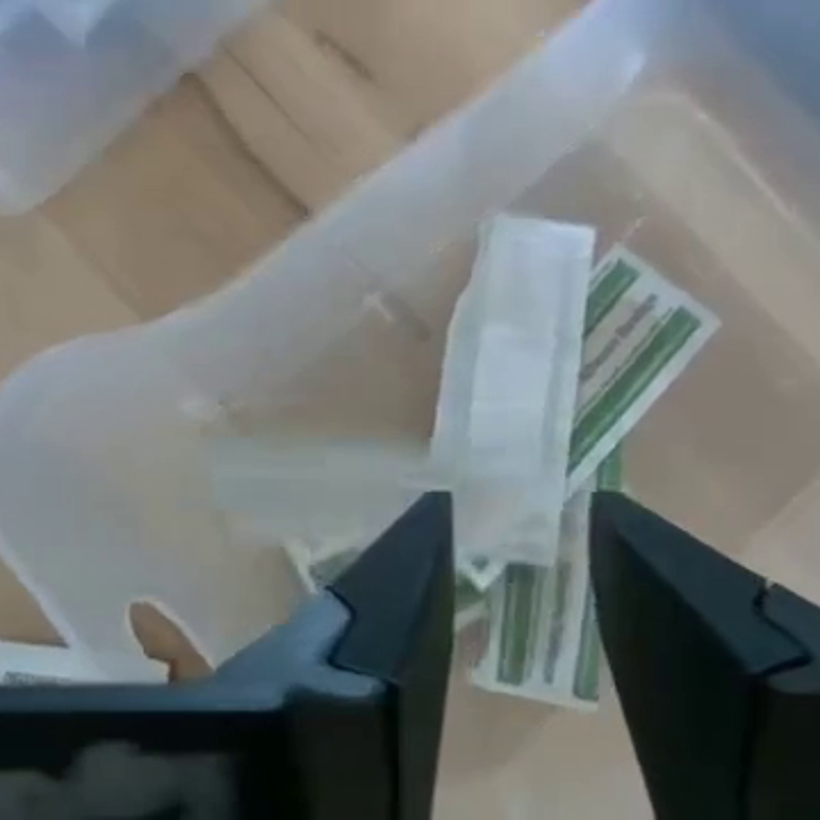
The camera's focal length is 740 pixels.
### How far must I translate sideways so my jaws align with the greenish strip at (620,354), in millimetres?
28 mm to the right

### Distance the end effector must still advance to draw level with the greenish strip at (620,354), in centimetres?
~8.5 cm

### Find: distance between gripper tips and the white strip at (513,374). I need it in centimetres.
~8.3 cm

